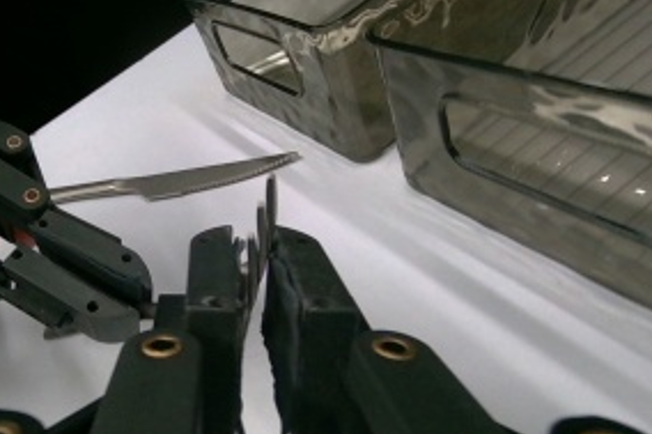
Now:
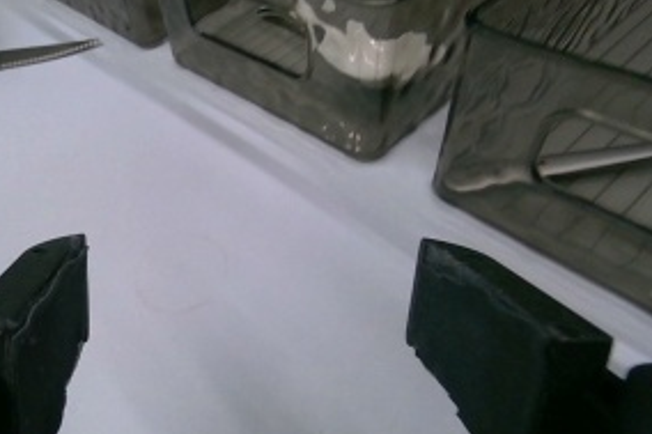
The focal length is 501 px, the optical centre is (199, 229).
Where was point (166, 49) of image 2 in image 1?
[392, 166]
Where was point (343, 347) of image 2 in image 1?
out of view
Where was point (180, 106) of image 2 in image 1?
[430, 259]
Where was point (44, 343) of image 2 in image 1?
on the gripper
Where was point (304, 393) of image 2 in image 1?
out of view
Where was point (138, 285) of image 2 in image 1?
out of view
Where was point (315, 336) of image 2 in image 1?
out of view
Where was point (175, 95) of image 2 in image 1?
[419, 239]
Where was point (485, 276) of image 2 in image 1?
on the gripper
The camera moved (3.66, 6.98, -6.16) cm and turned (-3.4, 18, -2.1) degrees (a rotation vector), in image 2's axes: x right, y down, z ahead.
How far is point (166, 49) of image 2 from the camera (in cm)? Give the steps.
Same point in image 1: (392, 166)
Lens distortion: small
With the camera's turn undone = (392, 166) rotated by (3.4, -18, 2.1) degrees = (229, 144)
Disparity in y = 144 − 49 = 95 px
Pixels from centre = 144 − 229 = -85 px
Depth = (focal length × move down − pixels from centre × move ahead) ÷ disparity = (501 × 6.98 − (-85) × (-6.16)) ÷ 95 = (3496.98 − 523.6) ÷ 95 = 2973.38 ÷ 95 = 31.3 cm
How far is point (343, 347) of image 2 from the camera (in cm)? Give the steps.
Same point in image 1: out of view, so can't triangulate
Depth by eye ≈ 17.4 cm
